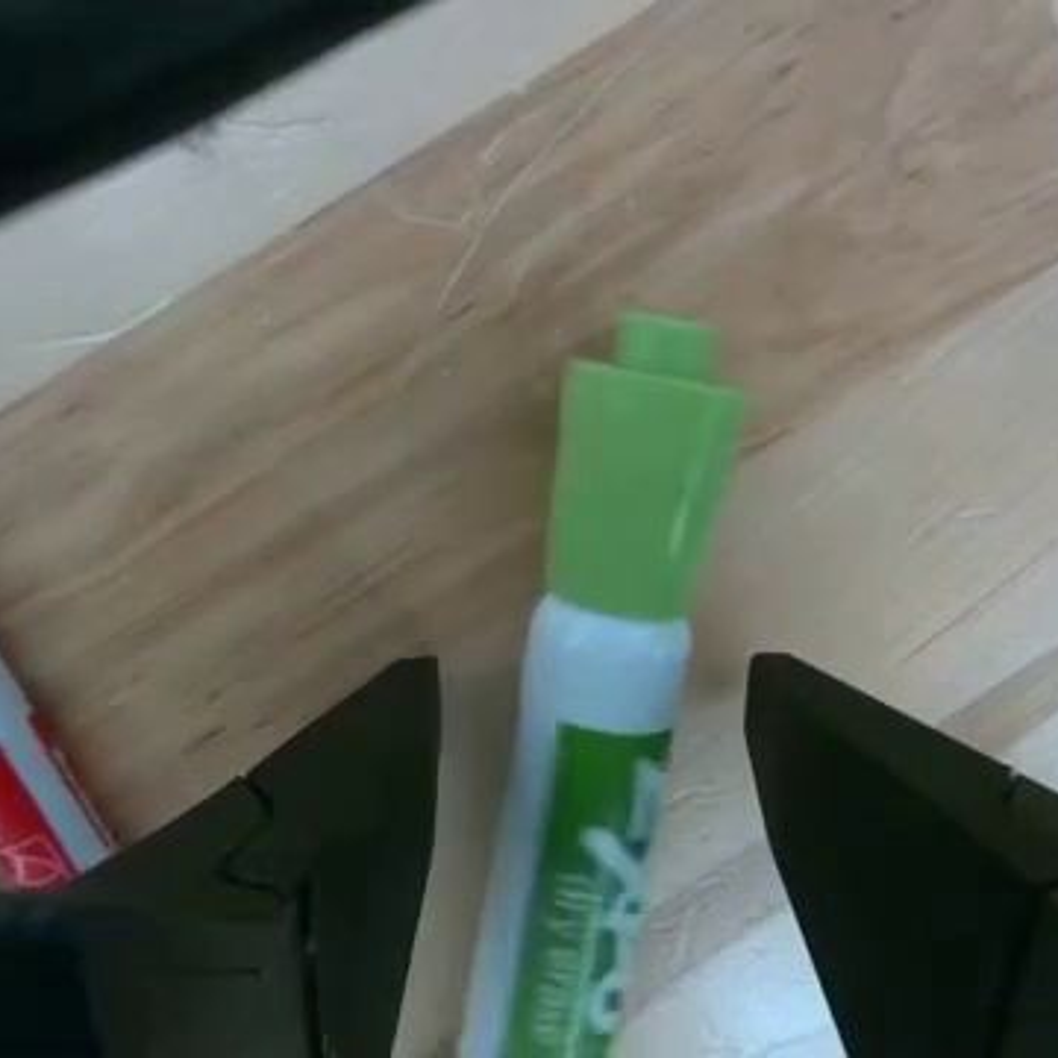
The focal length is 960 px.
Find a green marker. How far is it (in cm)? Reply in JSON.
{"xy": [603, 692], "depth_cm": 8.3}
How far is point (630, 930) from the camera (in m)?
0.091
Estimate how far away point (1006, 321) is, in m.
0.090
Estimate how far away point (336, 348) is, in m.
0.083
